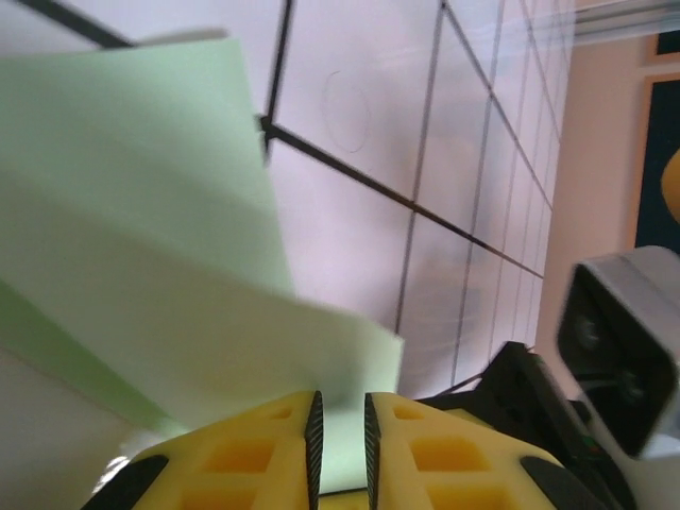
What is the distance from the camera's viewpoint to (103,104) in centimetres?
7.5

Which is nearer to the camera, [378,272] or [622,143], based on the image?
[378,272]

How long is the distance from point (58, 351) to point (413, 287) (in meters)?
0.16

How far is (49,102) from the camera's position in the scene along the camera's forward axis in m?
0.07

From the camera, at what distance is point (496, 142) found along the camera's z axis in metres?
0.31

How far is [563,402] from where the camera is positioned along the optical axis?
0.475ft

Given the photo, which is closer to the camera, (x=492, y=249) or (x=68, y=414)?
(x=68, y=414)

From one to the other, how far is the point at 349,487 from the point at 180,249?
0.09 metres

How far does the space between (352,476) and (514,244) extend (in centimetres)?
33.4

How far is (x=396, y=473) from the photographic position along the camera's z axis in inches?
2.37

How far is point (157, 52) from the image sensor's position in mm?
82

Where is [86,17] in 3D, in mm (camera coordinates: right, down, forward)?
(-43, -41, 71)

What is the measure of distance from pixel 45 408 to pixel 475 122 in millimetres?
255

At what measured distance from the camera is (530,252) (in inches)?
19.15

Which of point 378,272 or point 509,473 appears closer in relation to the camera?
point 509,473

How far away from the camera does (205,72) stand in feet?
0.30

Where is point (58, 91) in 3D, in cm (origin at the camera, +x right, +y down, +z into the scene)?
(-4.6, -2.7, 6.9)
